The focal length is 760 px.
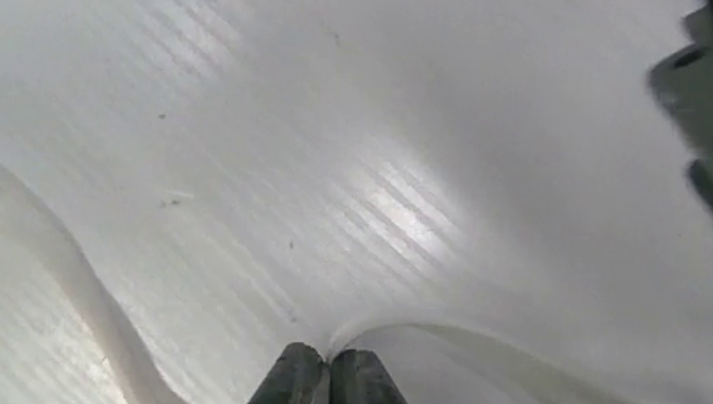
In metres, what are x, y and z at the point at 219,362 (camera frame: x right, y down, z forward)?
(-0.029, 0.034, 0.160)

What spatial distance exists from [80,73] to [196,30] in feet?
0.090

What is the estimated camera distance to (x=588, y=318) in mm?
161

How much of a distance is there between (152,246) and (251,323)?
27 mm

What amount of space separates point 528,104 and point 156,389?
101 mm

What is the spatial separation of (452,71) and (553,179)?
0.105 feet

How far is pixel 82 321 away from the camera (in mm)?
161

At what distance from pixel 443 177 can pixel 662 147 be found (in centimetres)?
4.7

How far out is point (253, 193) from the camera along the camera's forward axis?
165 millimetres

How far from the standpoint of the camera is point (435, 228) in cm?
16.4

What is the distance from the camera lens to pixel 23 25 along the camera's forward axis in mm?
171

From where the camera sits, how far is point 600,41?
0.170 m

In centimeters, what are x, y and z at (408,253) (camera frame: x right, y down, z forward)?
(1.1, 1.1, 16.3)

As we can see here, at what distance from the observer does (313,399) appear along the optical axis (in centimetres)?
12.0

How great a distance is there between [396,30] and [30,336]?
0.103 m

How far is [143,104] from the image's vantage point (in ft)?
0.552

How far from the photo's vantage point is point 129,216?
165 millimetres

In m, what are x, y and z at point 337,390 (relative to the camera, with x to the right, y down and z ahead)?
(-0.003, 0.032, 0.128)
